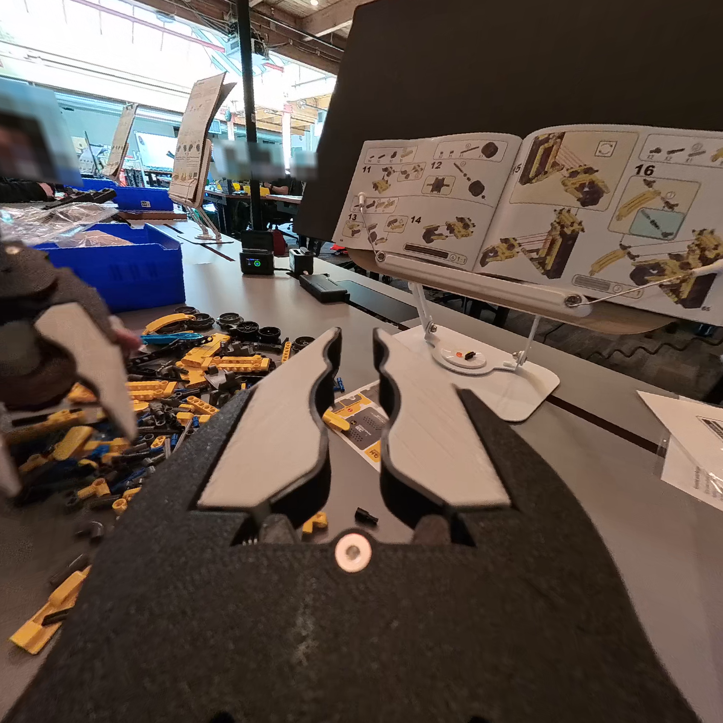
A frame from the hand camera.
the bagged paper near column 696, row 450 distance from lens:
315 mm
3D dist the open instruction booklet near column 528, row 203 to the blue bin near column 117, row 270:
540 mm
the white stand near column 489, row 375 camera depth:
407 mm
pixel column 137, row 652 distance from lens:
41 mm
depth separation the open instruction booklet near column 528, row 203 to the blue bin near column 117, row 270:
181 mm
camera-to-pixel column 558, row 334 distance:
2561 mm
